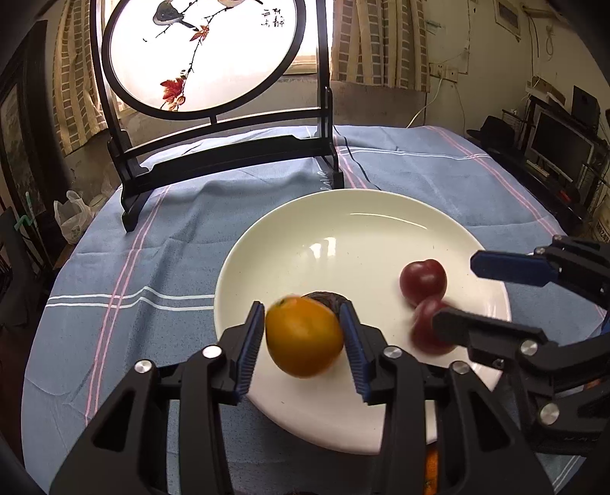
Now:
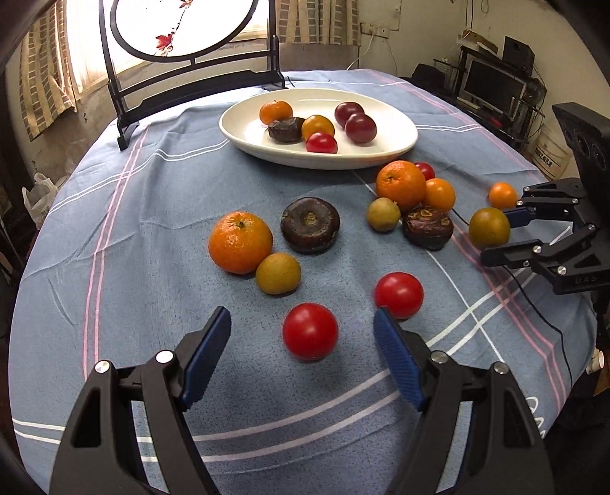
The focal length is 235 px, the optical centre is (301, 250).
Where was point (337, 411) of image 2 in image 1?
out of view
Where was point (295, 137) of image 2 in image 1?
hidden
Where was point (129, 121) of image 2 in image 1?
[139, 190]
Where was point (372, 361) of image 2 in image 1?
out of view
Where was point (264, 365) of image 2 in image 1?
out of view
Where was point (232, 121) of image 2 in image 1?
[243, 268]
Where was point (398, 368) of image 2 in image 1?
on the gripper
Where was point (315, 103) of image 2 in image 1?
[376, 221]
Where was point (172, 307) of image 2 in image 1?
out of view
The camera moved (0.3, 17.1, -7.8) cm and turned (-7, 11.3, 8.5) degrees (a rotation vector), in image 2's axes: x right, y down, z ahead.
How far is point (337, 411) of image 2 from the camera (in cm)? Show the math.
Same point in image 1: out of view, so can't triangulate
Depth by eye ≈ 9.8 cm
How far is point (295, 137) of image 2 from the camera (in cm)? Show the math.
Same point in image 1: hidden, so can't triangulate
Depth by eye ≈ 24.5 cm
